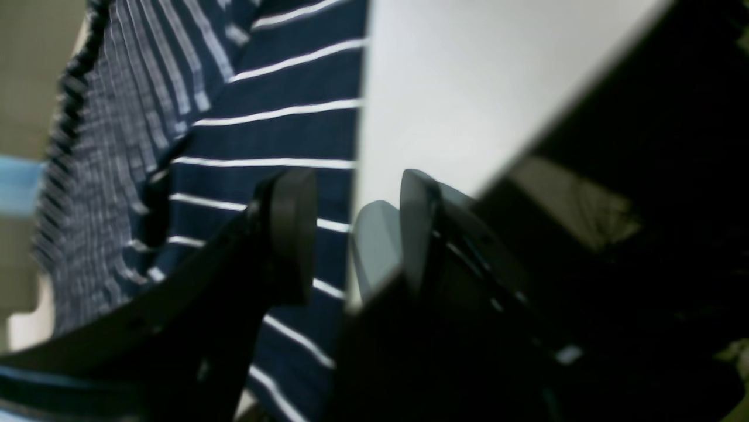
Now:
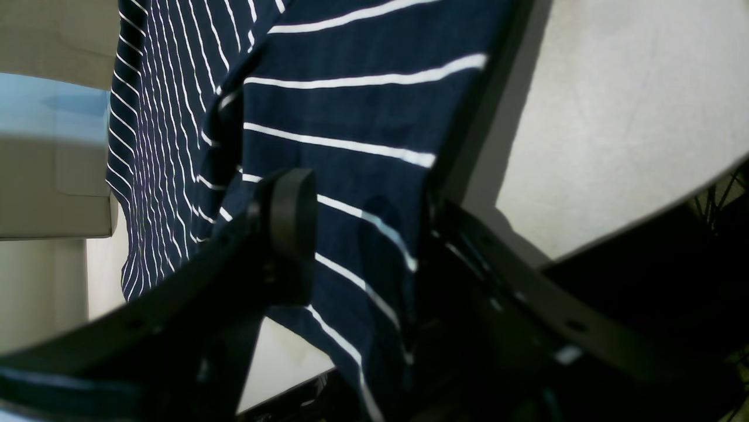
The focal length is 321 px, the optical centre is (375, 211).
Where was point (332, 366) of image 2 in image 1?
[247, 399]
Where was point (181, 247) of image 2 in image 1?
hidden
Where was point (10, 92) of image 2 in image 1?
out of view
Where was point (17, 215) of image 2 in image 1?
out of view
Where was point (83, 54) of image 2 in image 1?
[17, 127]
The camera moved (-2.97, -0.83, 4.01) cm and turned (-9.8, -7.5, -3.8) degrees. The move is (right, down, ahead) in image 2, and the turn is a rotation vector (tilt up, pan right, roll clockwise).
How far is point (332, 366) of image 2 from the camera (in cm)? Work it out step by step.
Same point in image 1: (247, 399)
Lens distortion: small
With the camera's turn undone = (247, 399) rotated by (9.8, 7.5, 3.8) degrees = (292, 319)
Disparity in y = 319 − 366 = -47 px
Pixels from centre = 319 − 211 = 108 px
Depth = (focal length × move down − pixels from centre × move ahead) ÷ disparity = (321 × (-0.83) − 108 × 4.01) ÷ (-47) = (-266.43 − 433.08) ÷ (-47) = -699.51 ÷ (-47) = 14.9 cm
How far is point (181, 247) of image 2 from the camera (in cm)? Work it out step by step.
Same point in image 1: hidden, so can't triangulate
Depth by eye ≈ 32.0 cm
